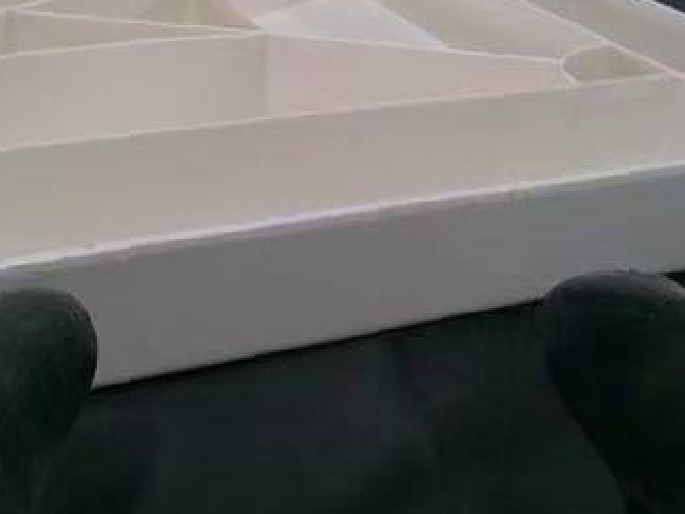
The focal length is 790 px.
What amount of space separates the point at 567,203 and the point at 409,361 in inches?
1.81

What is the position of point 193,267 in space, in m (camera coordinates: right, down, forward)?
(-0.027, 0.002, 0.140)

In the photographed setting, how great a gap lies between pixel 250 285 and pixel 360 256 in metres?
0.02

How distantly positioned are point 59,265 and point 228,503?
0.163 ft

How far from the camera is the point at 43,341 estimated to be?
8.3 cm

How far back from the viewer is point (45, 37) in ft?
0.77

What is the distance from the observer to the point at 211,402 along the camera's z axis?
0.15 m

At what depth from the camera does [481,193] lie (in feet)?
0.52

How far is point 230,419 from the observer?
15.0 cm

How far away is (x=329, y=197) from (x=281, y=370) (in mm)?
37

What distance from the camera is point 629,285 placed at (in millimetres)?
90

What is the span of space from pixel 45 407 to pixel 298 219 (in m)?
0.07

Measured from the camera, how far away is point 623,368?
0.09 meters

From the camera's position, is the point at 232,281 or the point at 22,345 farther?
the point at 232,281

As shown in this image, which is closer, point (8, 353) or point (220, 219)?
point (8, 353)

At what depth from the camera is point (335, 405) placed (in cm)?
15.5

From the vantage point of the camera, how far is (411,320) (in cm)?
17.3

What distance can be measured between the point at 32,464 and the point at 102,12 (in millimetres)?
236

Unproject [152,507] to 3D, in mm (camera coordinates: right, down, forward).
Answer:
(-32, 42, 132)

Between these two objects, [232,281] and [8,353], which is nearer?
[8,353]

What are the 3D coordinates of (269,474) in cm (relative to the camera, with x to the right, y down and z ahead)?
(-1.3, 3.9, 14.1)
